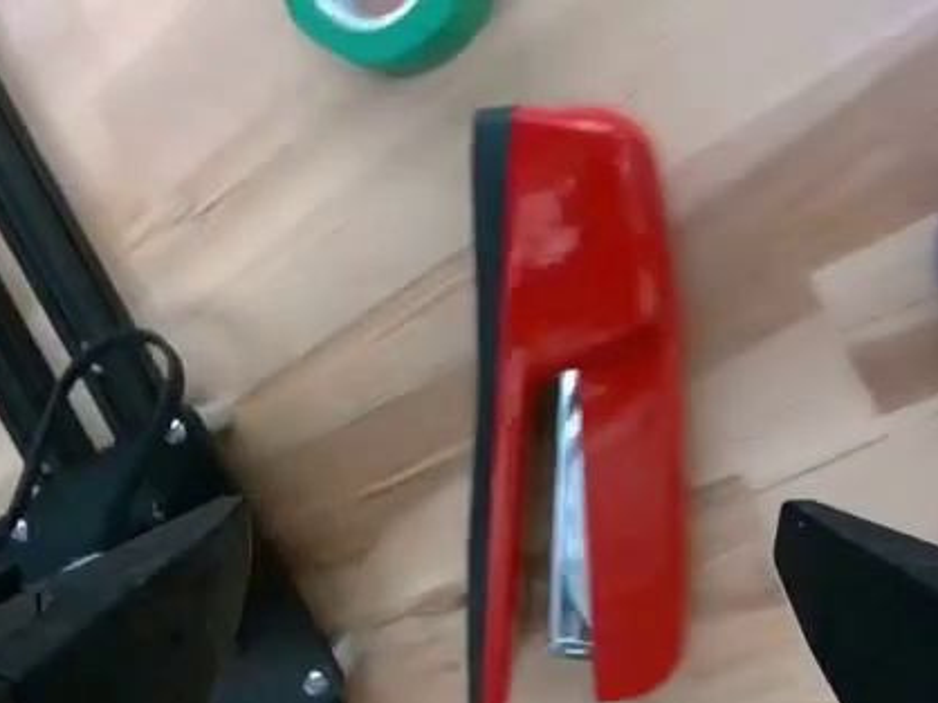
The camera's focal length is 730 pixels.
Prompt: I'd like the distance from the camera to the green tape roll at x=398, y=41. [cm] Digits only.
Response: 20.0

Prompt: In the wrist-mounted camera's picture, how far above or below the tool's aim does the green tape roll at x=398, y=41 appear? [cm]
Response: up 8.3

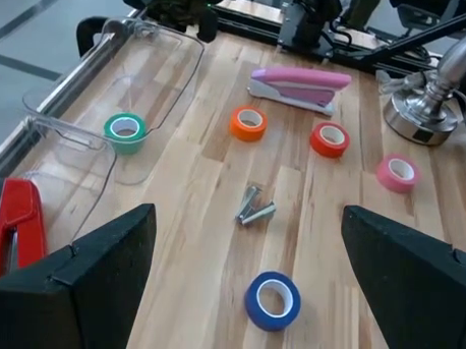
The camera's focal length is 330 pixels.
Prompt: I'd like the distance from the camera to the green tape roll at x=124, y=128. [cm] Digits only.
Response: 51.8

Prompt: In the wrist-mounted camera's picture, how far above or below the tool's aim does the red stapler at x=16, y=248 appear? [cm]
Response: down 14.3

